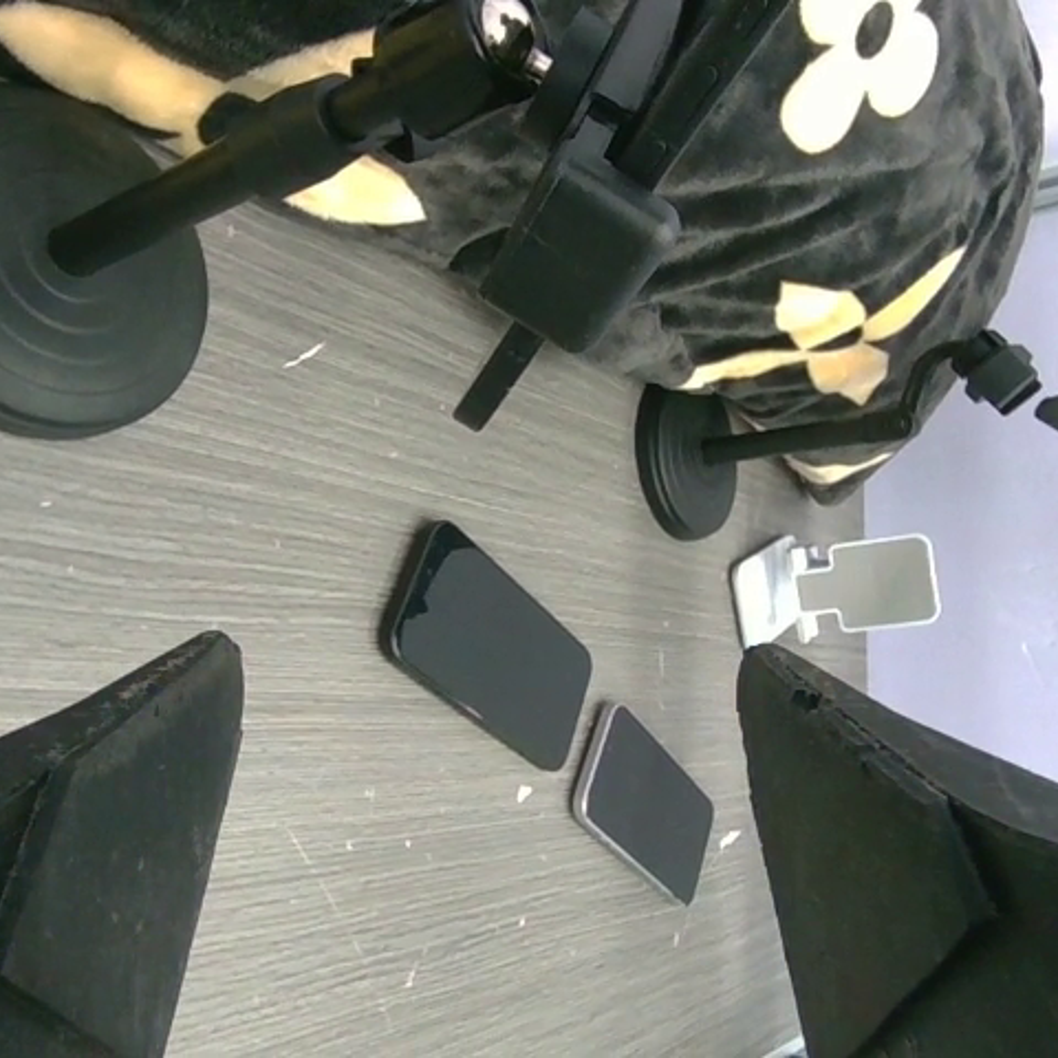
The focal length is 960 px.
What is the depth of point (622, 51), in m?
0.162
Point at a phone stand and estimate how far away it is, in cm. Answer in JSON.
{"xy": [869, 583], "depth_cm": 67.3}
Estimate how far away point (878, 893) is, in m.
0.092
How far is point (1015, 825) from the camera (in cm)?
7.2
